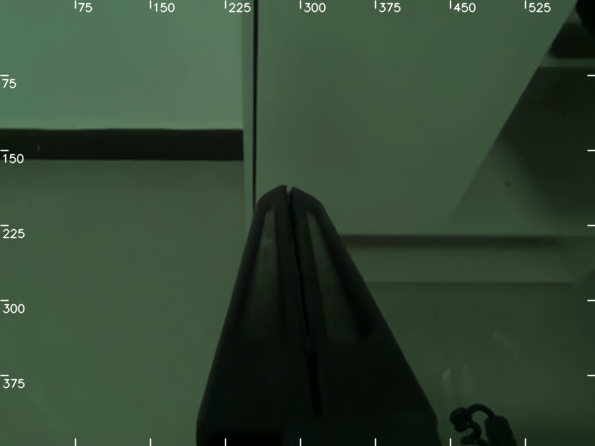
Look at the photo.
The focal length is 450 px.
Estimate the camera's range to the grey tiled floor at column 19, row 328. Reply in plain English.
Around 0.598 m.
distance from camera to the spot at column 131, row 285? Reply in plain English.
I'd say 0.655 m.
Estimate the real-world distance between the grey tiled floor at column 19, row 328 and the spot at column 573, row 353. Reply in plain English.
Roughly 0.802 m in a straight line.
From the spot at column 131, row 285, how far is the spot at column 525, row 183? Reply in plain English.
Close to 0.590 m.
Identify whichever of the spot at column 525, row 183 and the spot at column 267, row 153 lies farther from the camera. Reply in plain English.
The farther one is the spot at column 525, row 183.
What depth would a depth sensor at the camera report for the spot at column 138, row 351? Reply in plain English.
Somewhere near 0.600 m.
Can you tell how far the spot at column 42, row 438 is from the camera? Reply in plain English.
The depth is 0.521 m.
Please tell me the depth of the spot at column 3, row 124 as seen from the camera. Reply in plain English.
Approximately 0.707 m.
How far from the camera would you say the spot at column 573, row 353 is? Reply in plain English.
Approximately 0.678 m.
